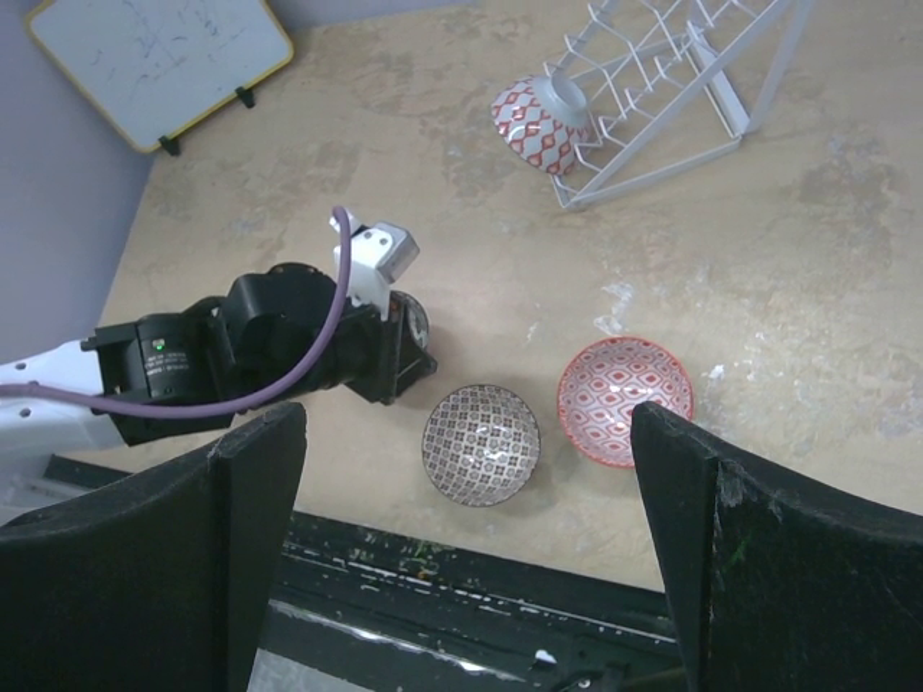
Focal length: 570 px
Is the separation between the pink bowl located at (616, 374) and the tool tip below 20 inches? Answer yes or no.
yes
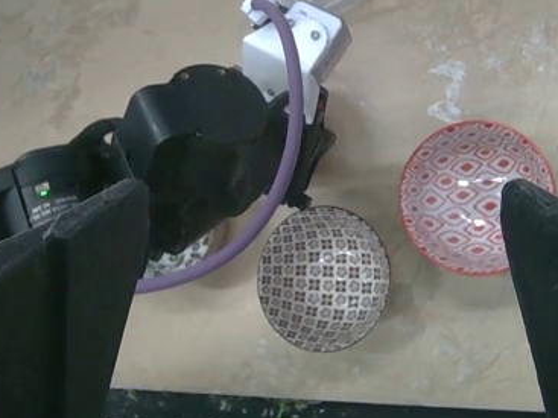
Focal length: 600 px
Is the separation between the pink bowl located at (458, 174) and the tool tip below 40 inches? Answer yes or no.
yes
